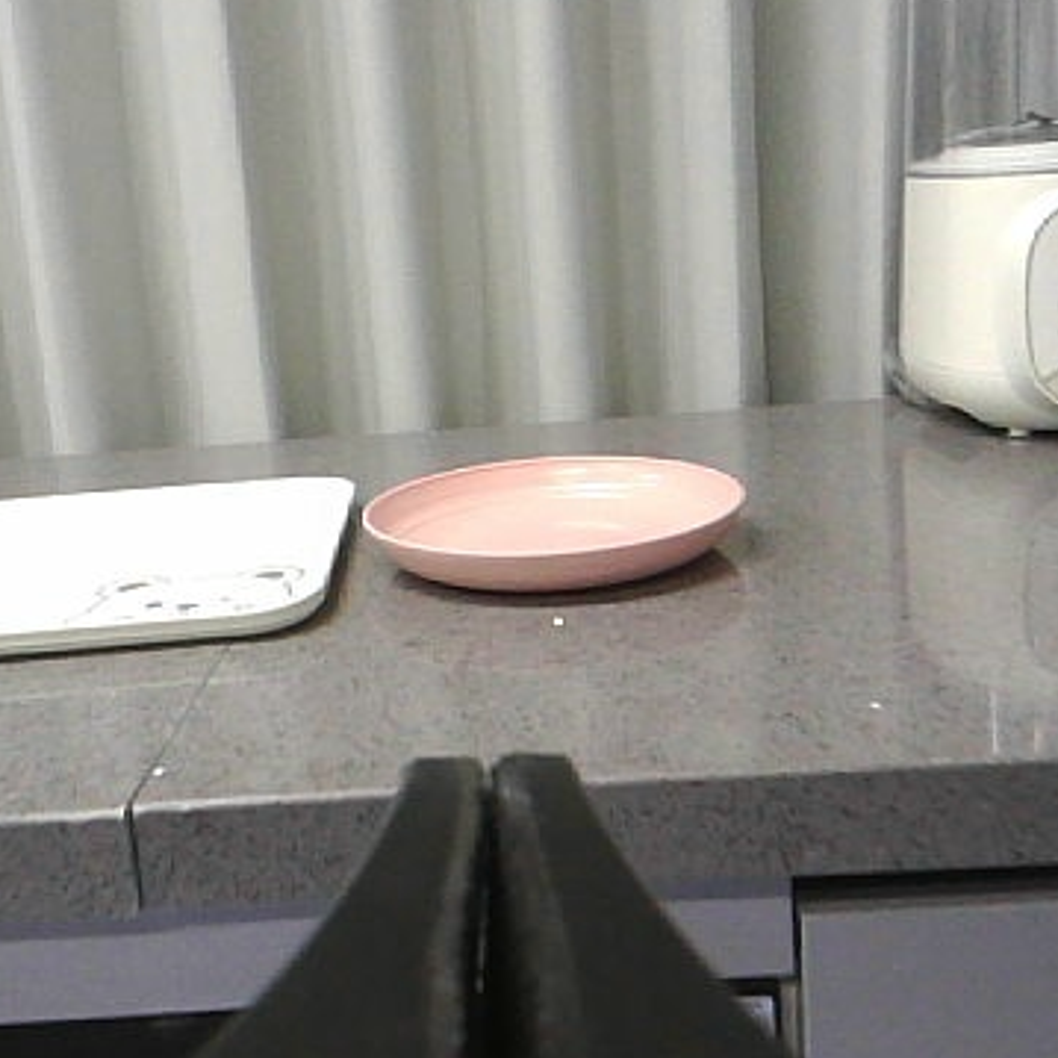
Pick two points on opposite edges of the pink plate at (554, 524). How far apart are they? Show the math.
Real size ~ 18.8 cm
Edges: (363, 524), (732, 524)
Size in the image = 732 - 363 = 369 px
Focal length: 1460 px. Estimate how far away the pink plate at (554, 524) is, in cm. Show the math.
Distance = focal length * real size / size in the image = 1460 * 18.8 / 369 = 74.4 cm
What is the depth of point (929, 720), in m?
0.52
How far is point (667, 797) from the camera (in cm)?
49.4
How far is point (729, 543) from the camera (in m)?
0.75
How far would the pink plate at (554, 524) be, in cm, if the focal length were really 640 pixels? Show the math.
Distance = focal length * real size / size in the image = 640 * 18.8 / 369 = 32.6 cm
